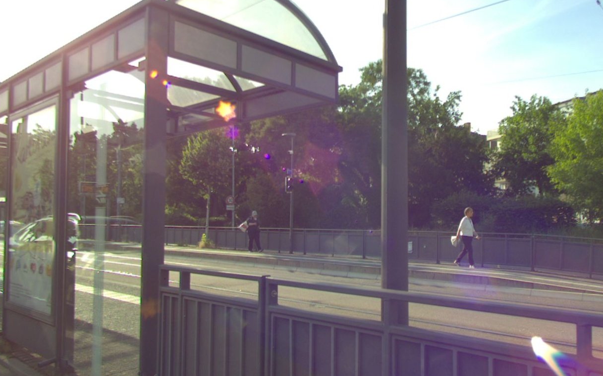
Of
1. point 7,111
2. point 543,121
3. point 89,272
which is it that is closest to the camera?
point 7,111

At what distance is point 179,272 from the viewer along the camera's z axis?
15.6m

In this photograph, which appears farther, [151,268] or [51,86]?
[151,268]

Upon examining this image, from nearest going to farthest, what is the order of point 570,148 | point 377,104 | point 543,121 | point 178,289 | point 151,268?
point 377,104
point 178,289
point 151,268
point 570,148
point 543,121

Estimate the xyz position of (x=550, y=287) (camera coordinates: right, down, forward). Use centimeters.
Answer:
(506, 197, 968)

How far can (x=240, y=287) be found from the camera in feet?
37.4

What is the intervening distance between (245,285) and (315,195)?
2246cm

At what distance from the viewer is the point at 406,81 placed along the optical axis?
1.94m

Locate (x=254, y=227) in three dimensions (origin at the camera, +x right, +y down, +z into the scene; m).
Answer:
(-1.85, 1.55, 19.86)

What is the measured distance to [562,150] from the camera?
2461 centimetres

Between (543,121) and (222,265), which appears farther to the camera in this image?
(543,121)

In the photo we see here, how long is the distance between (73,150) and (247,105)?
1835 millimetres

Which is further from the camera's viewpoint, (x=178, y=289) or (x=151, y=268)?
(x=151, y=268)

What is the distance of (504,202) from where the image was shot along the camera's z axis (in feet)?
88.6

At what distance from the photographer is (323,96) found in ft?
14.1

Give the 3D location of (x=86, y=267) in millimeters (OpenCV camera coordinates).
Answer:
(-7123, 2593, 16946)

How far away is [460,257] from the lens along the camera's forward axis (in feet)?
44.4

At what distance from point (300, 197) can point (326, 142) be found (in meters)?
5.34

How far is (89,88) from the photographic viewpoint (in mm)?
4256

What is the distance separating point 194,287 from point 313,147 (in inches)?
710

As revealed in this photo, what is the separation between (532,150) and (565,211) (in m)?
6.24

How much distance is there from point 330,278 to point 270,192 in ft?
62.8

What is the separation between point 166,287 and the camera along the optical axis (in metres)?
11.7
